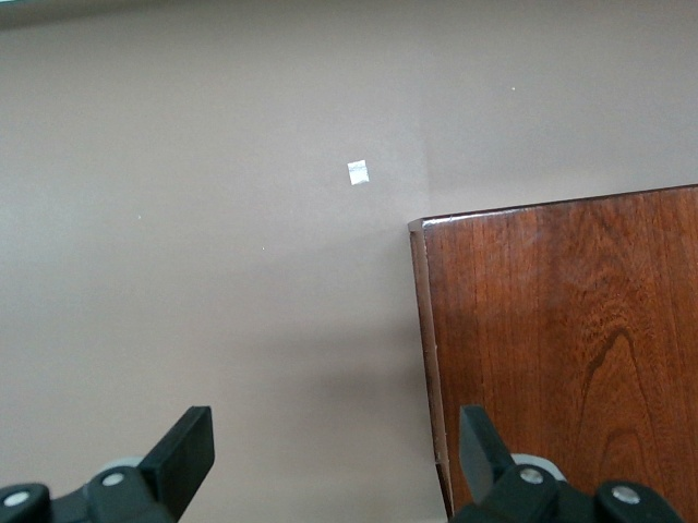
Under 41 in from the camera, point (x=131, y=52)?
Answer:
yes
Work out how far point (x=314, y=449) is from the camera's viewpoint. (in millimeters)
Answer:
591 mm
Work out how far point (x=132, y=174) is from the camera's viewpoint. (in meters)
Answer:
0.579 m
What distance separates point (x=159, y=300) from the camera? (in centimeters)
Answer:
59.0 cm
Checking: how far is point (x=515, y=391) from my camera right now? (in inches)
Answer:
14.3 in
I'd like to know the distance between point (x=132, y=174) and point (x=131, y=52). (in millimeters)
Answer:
163 mm
